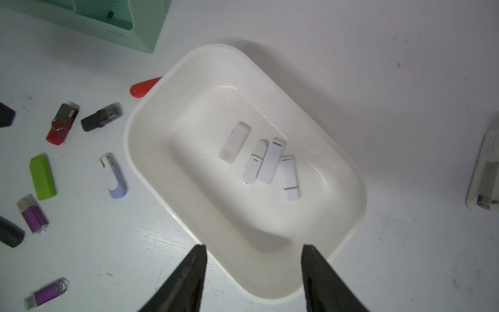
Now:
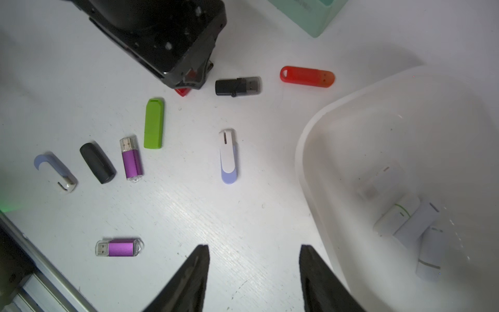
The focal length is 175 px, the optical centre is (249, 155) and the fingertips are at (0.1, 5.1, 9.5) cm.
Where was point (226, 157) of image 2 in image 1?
[110, 177]
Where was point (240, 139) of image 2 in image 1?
[119, 158]
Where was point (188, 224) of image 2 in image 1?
[100, 246]
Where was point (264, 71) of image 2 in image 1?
[120, 96]
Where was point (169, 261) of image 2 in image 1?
[94, 284]
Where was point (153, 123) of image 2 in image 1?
[40, 176]
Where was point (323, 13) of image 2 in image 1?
[136, 35]
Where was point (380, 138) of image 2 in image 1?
[223, 109]
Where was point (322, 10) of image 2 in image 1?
[133, 34]
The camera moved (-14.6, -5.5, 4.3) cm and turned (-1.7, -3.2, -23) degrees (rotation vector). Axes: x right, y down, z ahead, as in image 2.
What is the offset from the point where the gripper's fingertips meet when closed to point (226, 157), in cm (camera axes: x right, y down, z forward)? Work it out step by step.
In image 1: (110, 177)
Lens distortion: small
Corrected for the turn = (110, 177) rotated by (1.7, 3.2, 23) degrees = (128, 119)
Shift in x = 128 - 226 = -98 px
Pixels from centre = 128 - 249 = -121 px
Depth = (focal length * move right - pixels from centre * move ahead) / shift = (175 * (-14.6) - (-121) * 4.3) / (-98) = (-2555 - (-520.3)) / (-98) = -2034.7 / (-98) = 20.8 cm
Right of the camera = (x - centre x) * depth / focal length = (226 - 249) * 20.8 / 175 = -2.7 cm
Down from the camera = (y - centre y) * depth / focal length = (157 - 155) * 20.8 / 175 = 0.2 cm
Offset = (right, down, depth) - fingertips = (-2.7, 0.2, 20.8) - (0.1, 5.1, 9.5) = (-2.8, -4.9, 11.3) cm
Between the fingers? no
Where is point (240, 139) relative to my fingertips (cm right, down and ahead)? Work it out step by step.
In image 1: (119, 158)
Lens distortion: small
Corrected for the turn = (119, 158) rotated by (1.7, 3.2, 23) degrees = (143, 105)
Shift in x = 143 - 240 = -97 px
Pixels from centre = 143 - 249 = -106 px
Depth = (focal length * move right - pixels from centre * move ahead) / shift = (175 * (-14.6) - (-106) * 4.3) / (-97) = (-2555 - (-455.8)) / (-97) = -2099.2 / (-97) = 21.6 cm
Right of the camera ~ -1.1 cm
Down from the camera ~ -1.8 cm
Offset = (right, down, depth) - fingertips = (-1.1, -1.8, 21.6) - (0.1, 5.1, 9.5) = (-1.2, -6.9, 12.1) cm
Between the fingers? no
